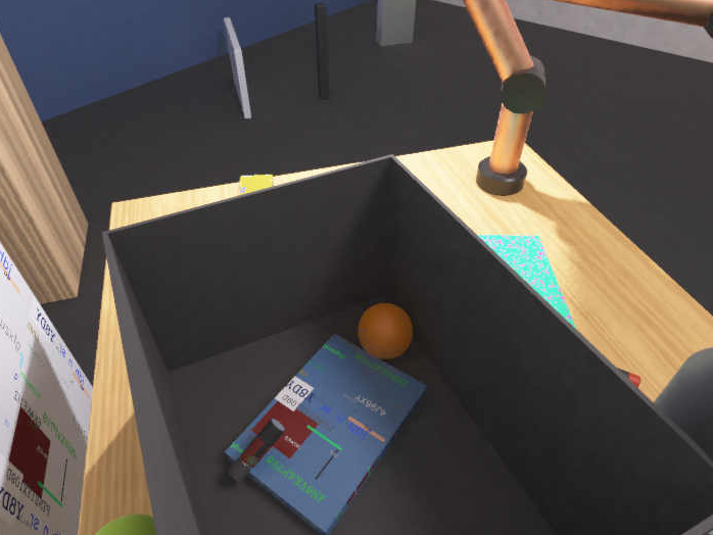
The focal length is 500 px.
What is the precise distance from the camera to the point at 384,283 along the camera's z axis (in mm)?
663

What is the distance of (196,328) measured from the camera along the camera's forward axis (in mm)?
564

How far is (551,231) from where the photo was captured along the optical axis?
2.598ft

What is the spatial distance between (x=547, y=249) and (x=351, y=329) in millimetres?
333

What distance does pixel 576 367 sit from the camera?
14.59 inches

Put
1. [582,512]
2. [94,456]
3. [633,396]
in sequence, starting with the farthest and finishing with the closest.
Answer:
[94,456]
[582,512]
[633,396]

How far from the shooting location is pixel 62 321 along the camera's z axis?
1.517 meters

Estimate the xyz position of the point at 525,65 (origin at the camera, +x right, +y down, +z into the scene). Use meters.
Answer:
(0.244, -0.292, 0.728)

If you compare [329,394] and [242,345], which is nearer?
[329,394]

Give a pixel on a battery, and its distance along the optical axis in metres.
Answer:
(255, 450), 0.479 metres

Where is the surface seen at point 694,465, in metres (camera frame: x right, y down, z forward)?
(0.200, 0.117, 0.304)

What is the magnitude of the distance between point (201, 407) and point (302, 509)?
169mm

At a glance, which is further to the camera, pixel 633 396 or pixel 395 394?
pixel 395 394

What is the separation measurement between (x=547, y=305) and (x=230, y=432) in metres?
0.353

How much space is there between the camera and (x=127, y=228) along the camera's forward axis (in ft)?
1.459

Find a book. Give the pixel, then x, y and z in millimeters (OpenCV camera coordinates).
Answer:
(330,431), at (-28, 172, 521)

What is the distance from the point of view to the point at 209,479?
498 millimetres

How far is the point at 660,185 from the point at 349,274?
1930 millimetres

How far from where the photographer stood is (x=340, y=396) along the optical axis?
551 millimetres
